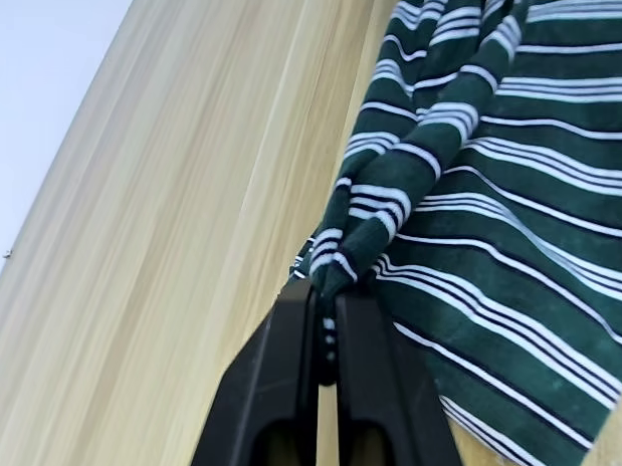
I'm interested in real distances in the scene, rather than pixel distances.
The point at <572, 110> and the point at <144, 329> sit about 32 centimetres from each other.
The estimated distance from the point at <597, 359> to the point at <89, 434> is 34 centimetres.
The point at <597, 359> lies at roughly 10 centimetres from the camera.
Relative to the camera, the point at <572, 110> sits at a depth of 13 centimetres.
